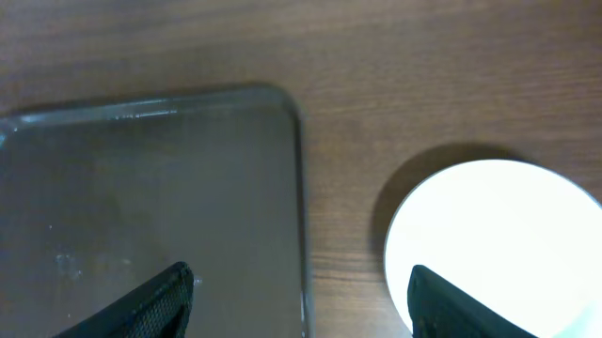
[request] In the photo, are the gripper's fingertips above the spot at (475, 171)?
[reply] No.
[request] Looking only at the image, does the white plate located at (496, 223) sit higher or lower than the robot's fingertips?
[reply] Higher.
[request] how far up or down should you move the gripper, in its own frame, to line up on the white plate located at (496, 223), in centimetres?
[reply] Down 9.7cm.
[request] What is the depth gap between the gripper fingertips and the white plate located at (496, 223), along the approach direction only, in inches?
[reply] About 6.7in.
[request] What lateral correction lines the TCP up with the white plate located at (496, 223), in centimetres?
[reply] Right 18.7cm.
